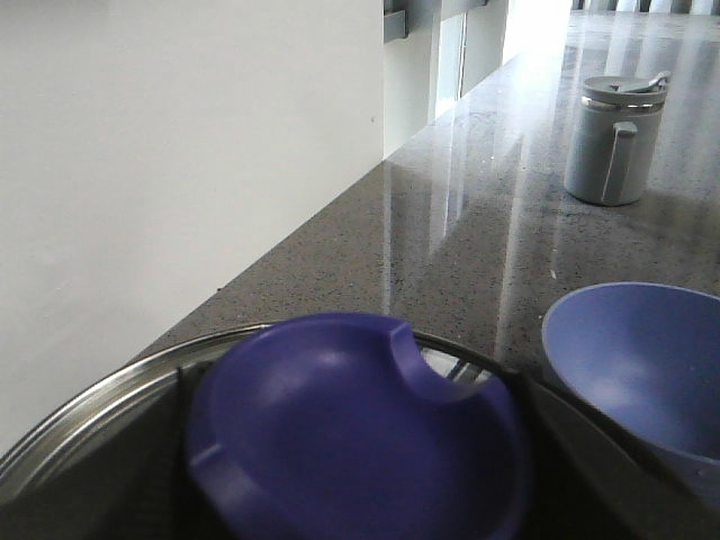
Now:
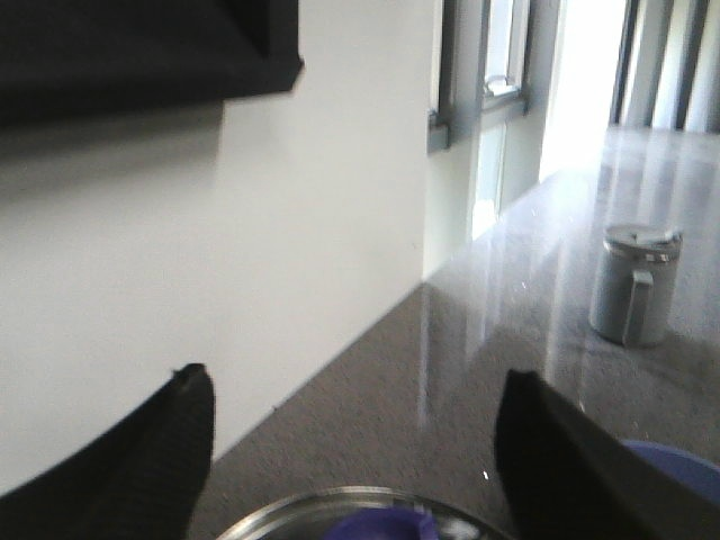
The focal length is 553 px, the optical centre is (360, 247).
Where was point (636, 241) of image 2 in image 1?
[617, 91]
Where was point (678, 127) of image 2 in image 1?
[643, 10]
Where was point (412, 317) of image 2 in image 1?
[372, 194]
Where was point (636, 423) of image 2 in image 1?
[618, 277]
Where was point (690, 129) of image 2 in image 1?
[655, 11]
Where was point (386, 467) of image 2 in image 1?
hidden
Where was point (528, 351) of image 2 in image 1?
[499, 217]
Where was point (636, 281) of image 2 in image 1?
[618, 132]
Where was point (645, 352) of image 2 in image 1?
[623, 210]
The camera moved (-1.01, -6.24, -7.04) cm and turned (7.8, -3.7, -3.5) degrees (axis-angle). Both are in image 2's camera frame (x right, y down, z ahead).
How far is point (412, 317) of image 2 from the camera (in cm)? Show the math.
Same point in image 1: (372, 194)
Lens distortion: small
Corrected for the turn = (372, 194) rotated by (-7.8, 3.7, 3.5) degrees = (409, 271)
Shift in y = 271 − 317 = -46 px
Pixels from centre = 271 − 247 = 24 px
Depth = (focal length × move down − pixels from centre × move ahead) ÷ shift = (553 × (-6.24) − 24 × (-7.04)) ÷ (-46) = (-3450.72 − (-168.96)) ÷ (-46) = -3281.76 ÷ (-46) = 71.3 cm
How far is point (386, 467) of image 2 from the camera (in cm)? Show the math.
Same point in image 1: hidden, so can't triangulate
Depth by eye ≈ 47.5 cm
